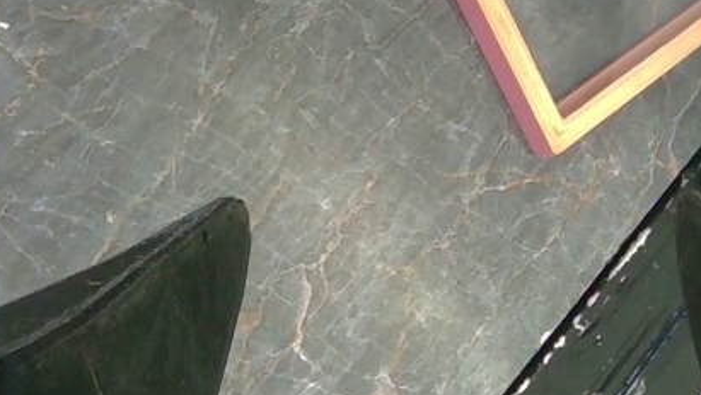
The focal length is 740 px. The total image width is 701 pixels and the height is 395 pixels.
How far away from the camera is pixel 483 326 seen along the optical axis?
40.9 cm

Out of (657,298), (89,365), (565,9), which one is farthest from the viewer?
(657,298)

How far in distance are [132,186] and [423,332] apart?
16.3 centimetres

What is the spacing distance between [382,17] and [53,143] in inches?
6.42

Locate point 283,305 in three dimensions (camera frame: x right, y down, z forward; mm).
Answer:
(-30, 51, 368)

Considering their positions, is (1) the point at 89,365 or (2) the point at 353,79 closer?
(1) the point at 89,365

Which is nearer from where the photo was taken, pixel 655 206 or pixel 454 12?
pixel 454 12

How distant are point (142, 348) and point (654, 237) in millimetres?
408

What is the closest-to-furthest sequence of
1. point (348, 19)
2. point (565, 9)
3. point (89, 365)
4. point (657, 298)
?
point (89, 365) → point (348, 19) → point (565, 9) → point (657, 298)

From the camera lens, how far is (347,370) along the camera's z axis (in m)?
0.38

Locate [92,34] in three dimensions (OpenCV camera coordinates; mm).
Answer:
(-109, -71, 331)

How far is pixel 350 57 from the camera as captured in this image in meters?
0.37

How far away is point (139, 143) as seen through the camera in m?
0.34

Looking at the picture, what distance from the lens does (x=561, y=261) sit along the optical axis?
426 millimetres

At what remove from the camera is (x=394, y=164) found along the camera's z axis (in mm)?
385

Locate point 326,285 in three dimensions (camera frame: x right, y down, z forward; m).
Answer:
(-0.010, 0.042, 0.375)

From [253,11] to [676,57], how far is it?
0.855 ft

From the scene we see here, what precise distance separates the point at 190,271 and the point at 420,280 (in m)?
0.28

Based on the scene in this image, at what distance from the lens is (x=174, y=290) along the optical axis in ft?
0.39

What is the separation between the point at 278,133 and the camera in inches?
14.26

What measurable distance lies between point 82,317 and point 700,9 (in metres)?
0.46

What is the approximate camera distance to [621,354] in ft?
1.46

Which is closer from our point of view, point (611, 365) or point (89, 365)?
point (89, 365)
